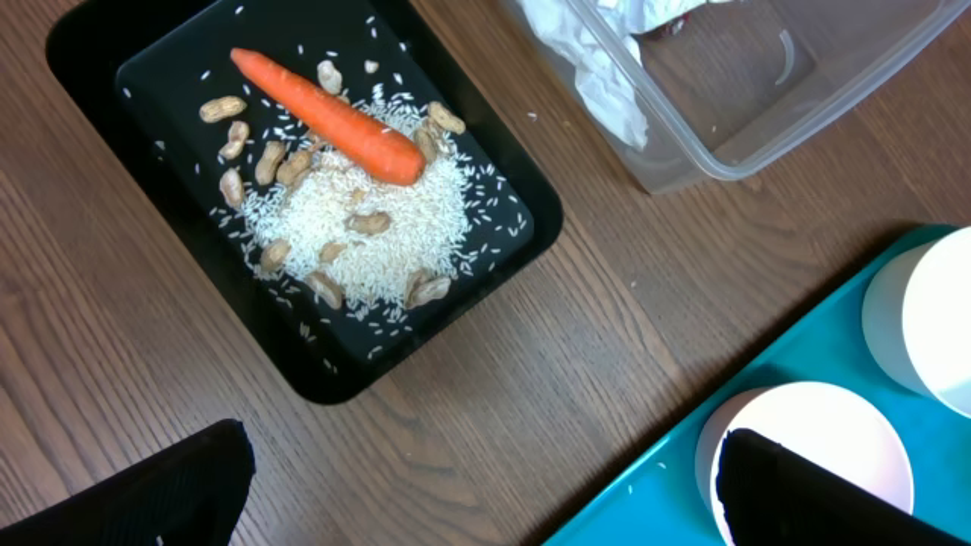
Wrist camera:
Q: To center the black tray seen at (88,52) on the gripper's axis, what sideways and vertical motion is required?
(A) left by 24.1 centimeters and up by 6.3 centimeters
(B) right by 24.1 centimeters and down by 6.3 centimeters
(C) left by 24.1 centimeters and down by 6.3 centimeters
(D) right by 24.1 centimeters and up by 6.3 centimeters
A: (A) left by 24.1 centimeters and up by 6.3 centimeters
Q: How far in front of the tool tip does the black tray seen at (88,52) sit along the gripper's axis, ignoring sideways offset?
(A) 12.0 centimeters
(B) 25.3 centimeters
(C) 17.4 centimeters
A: (B) 25.3 centimeters
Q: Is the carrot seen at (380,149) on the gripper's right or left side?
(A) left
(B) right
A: (A) left
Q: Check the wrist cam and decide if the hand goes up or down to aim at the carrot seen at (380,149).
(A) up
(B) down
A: (A) up
